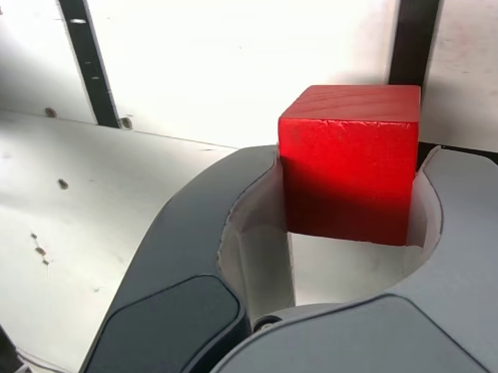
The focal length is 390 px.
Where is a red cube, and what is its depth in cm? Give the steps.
Position in the image: (349, 137)
Endpoints: (281, 159), (415, 166)
Size in pixels = √((415 - 281)² + (166 - 159)²) = 134 px
Real size ≈ 3.9 cm
Distance from the camera = focal length × real size / size in pixels = 390 × 3.9 / 134 = 11.4 cm
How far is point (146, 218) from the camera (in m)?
0.31
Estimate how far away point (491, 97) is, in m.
0.18
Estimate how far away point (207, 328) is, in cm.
6.7
